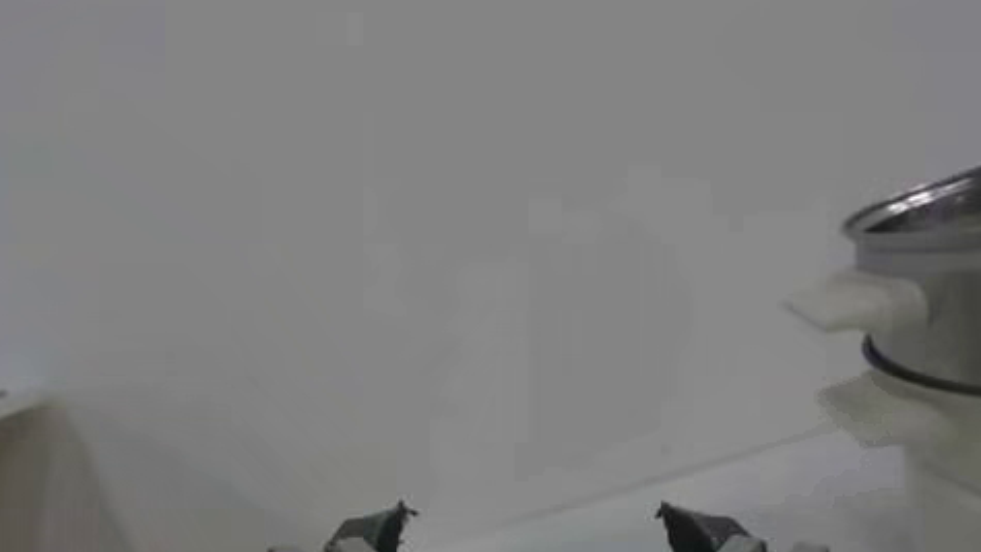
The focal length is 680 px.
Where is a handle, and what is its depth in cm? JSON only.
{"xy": [864, 302], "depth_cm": 32.9}
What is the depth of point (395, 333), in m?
0.657
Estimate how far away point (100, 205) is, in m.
0.633
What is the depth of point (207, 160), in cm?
62.3
